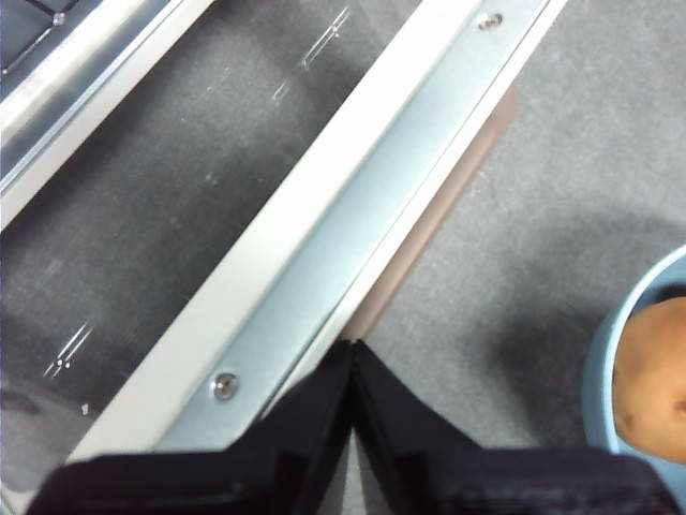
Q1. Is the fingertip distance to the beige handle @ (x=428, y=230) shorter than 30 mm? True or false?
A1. False

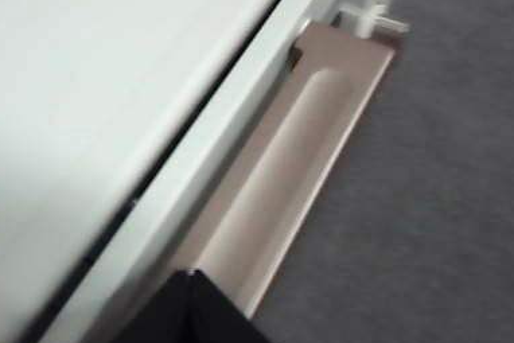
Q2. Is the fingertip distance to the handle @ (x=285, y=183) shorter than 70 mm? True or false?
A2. True

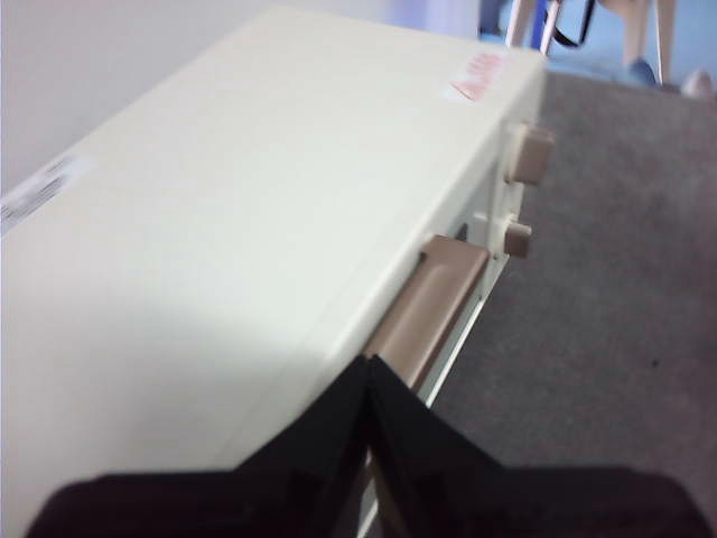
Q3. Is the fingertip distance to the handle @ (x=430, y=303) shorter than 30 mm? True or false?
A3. False

